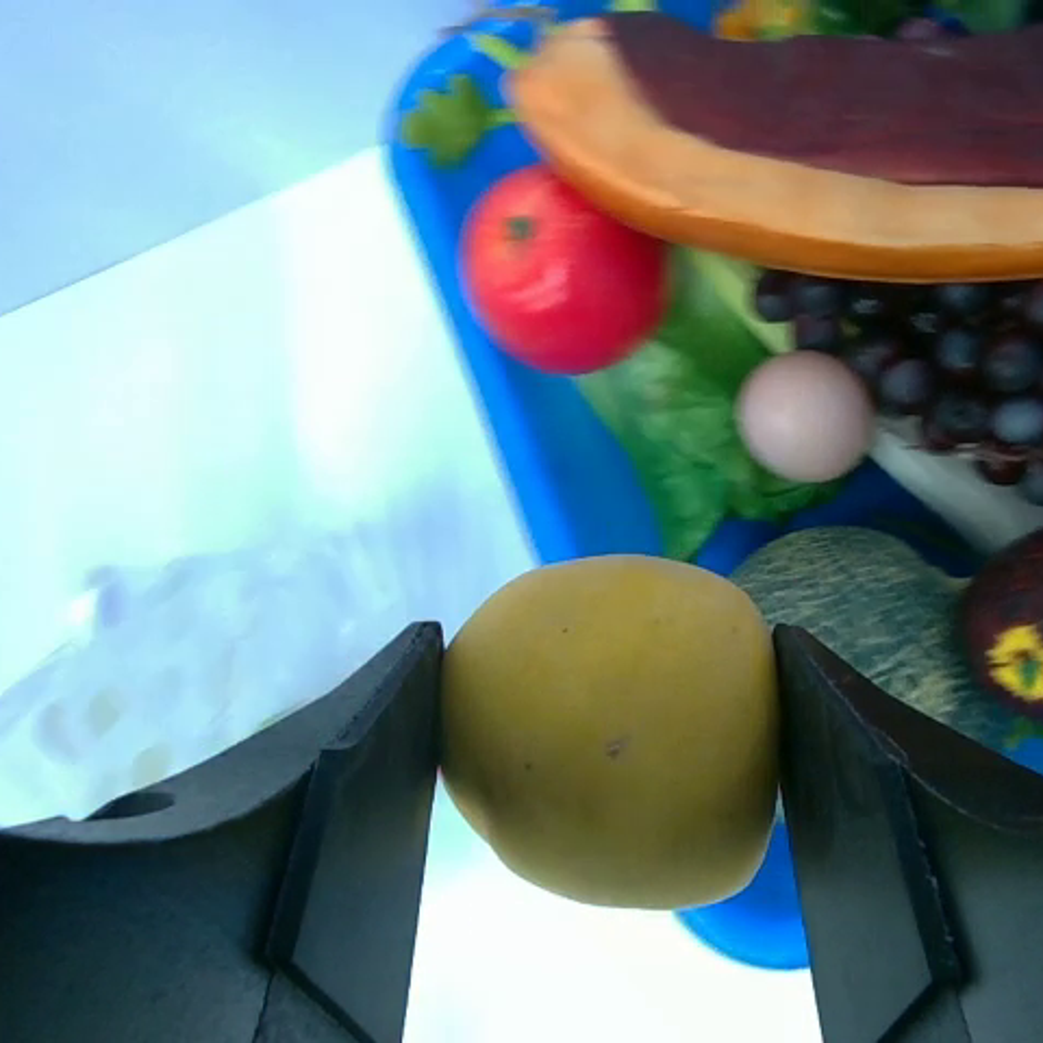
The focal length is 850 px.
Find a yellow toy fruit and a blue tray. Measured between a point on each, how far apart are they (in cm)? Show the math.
Yellow toy fruit: at (611, 729), depth ≈ 11.6 cm
Blue tray: at (546, 468), depth ≈ 33.4 cm
Gap in the image plane ≈ 5.8 cm
Depth gap = 33.4 − 11.6 = 21.8 cm
Distance = √(gap in the image plane² + depth gap²) = √(5.8² + 21.8²) = 22.6 cm
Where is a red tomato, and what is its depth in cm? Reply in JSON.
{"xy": [557, 268], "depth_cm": 29.9}
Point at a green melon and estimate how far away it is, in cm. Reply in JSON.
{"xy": [870, 607], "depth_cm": 28.7}
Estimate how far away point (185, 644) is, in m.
0.55
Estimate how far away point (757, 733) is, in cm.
9.4
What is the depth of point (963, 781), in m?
0.08
